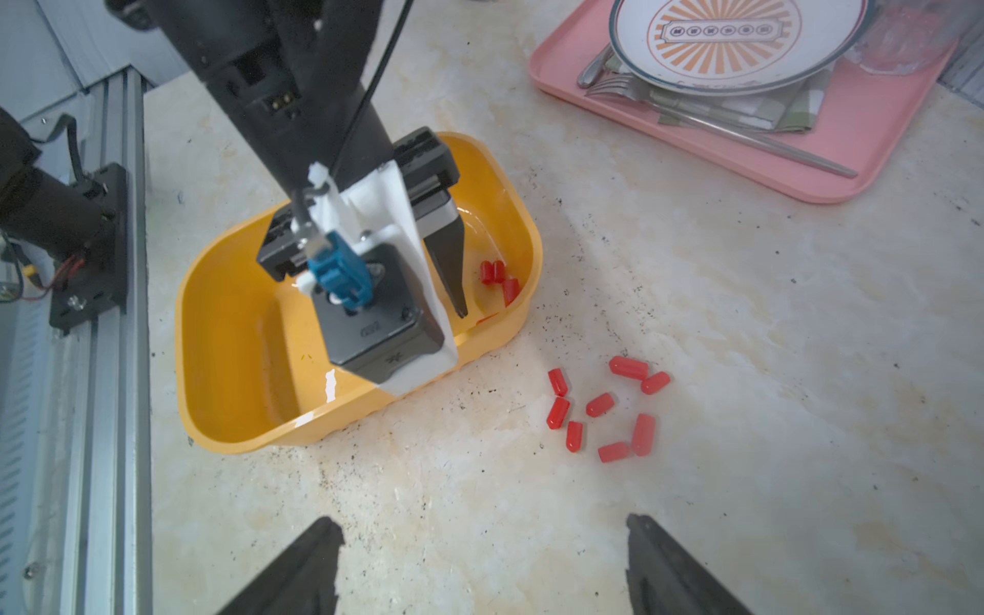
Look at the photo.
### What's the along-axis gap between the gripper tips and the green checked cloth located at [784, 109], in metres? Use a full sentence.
Ignoring sideways offset, the green checked cloth located at [784, 109] is ahead of the fingertips along the tool axis by 0.255 metres.

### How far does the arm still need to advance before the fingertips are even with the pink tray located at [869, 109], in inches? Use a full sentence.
In the pointing direction, the distance still to close between the jaws and the pink tray located at [869, 109] is 10.1 inches.

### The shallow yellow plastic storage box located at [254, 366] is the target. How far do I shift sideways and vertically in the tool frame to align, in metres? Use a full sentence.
To center the shallow yellow plastic storage box located at [254, 366] on the tool axis, the gripper moves 0.185 metres left and 0.062 metres down.

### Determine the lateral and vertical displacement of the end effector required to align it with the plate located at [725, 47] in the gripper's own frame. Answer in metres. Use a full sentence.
To center the plate located at [725, 47] on the tool axis, the gripper moves 0.206 metres right and 0.155 metres up.

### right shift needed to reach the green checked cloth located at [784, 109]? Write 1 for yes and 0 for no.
1

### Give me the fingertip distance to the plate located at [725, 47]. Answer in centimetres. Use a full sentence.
The gap from the gripper tips to the plate located at [725, 47] is around 40.2 centimetres.

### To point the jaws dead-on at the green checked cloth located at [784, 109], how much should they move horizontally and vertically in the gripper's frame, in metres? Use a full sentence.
The sideways and vertical offset from the gripper's axis to the green checked cloth located at [784, 109] is 0.234 metres right and 0.108 metres up.

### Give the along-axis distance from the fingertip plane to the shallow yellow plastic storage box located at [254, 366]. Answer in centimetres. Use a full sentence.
Depth-wise, along the approach, the shallow yellow plastic storage box located at [254, 366] lies in front of the fingers by 16.5 centimetres.

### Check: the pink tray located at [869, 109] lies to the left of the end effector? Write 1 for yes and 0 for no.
0

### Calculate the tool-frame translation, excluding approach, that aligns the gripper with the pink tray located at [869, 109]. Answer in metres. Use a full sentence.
The in-plane displacement from the gripper axis to the pink tray located at [869, 109] amounts to 0.304 metres right and 0.108 metres up.

